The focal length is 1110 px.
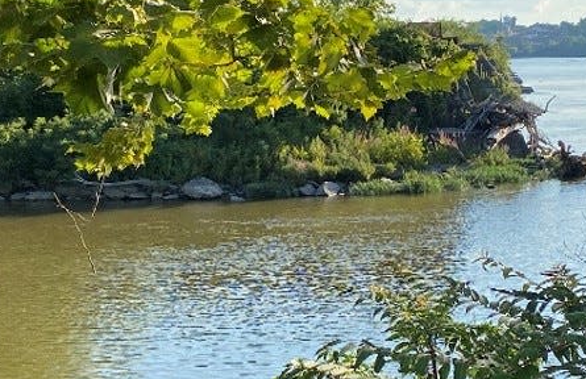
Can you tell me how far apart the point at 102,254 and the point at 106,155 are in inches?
702

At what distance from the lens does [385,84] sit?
2.61 m

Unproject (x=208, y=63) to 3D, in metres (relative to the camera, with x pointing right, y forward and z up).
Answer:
(-0.18, 2.35, 0.27)

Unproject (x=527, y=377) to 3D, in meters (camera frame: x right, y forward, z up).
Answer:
(0.64, 3.05, -0.51)

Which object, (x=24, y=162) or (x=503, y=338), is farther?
(x=24, y=162)

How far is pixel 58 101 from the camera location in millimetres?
33007

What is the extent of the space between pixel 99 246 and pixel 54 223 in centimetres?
434

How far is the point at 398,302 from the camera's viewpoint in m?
4.16

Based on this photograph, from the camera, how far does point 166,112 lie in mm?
2378

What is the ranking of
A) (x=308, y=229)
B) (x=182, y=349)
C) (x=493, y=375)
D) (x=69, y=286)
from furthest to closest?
1. (x=308, y=229)
2. (x=69, y=286)
3. (x=182, y=349)
4. (x=493, y=375)

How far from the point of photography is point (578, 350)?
341cm

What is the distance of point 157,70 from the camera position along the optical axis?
85.7 inches

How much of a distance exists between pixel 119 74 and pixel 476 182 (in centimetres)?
2932

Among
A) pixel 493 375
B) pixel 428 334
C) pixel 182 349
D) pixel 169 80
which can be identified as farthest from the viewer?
pixel 182 349

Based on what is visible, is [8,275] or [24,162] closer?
[8,275]

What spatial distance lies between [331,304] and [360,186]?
14.1m

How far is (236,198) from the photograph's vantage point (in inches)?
1172

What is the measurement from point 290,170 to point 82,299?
1428cm

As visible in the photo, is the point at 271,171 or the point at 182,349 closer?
the point at 182,349

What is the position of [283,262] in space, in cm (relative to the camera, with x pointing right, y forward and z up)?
(-16, 1974, -130)

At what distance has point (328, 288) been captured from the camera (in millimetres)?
17050

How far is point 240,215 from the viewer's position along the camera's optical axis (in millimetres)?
26549

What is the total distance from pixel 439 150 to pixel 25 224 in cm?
1296
